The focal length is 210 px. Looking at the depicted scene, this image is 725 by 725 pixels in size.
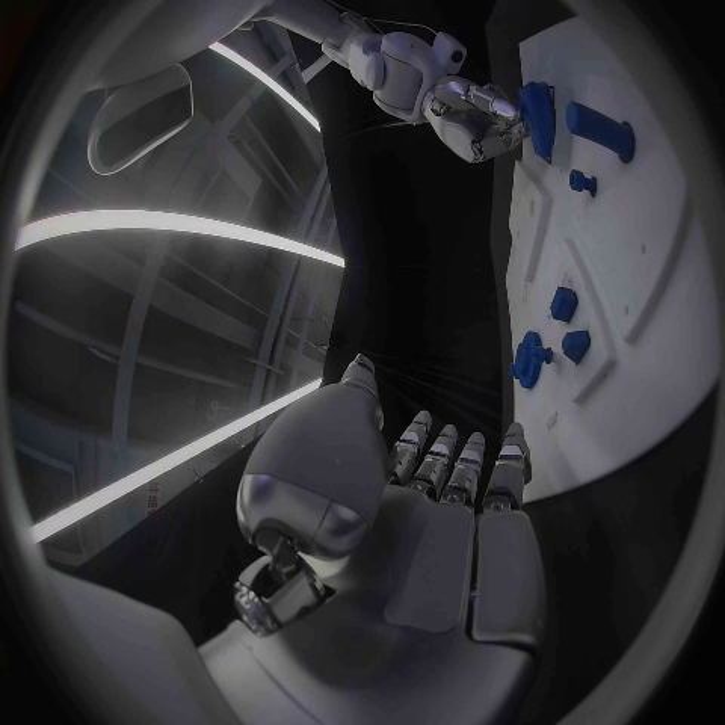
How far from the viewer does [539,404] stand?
0.17 m

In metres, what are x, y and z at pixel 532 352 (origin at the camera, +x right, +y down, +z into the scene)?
(0.187, -0.011, 0.184)

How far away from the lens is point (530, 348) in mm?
187

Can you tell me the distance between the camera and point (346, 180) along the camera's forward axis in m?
1.24

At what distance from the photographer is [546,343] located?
168mm

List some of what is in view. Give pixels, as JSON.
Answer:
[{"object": "board", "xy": [651, 271]}]

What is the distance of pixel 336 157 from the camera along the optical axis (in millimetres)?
1157

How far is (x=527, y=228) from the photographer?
0.629 ft

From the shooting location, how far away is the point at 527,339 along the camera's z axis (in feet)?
0.64

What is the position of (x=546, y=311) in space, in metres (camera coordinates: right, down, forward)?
(0.198, -0.046, 0.169)

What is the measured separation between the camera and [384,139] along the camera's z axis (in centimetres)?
97.0
